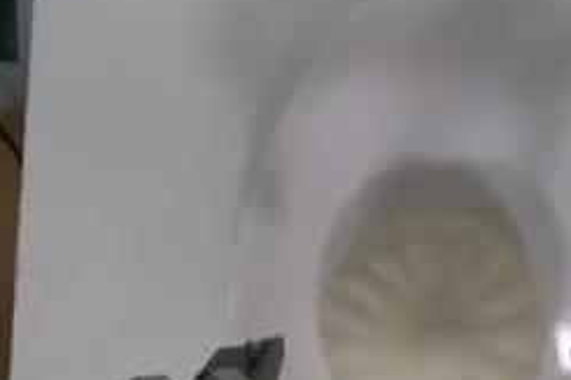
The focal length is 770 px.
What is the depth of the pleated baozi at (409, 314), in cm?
25.9
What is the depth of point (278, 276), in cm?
27.1
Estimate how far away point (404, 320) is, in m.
0.235
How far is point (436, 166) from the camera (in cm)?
27.6
